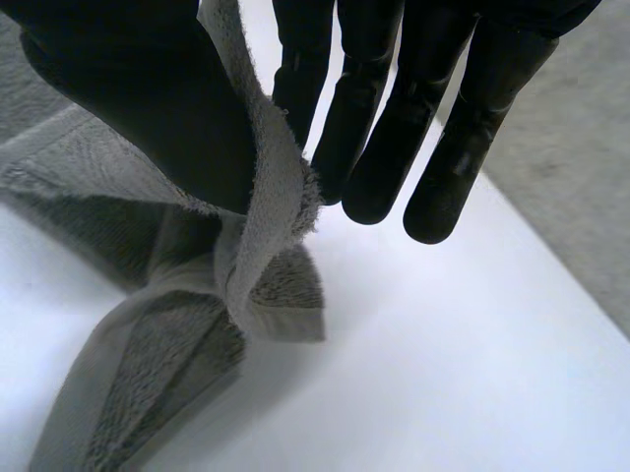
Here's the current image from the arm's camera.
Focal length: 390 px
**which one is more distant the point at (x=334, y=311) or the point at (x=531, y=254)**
point at (x=531, y=254)

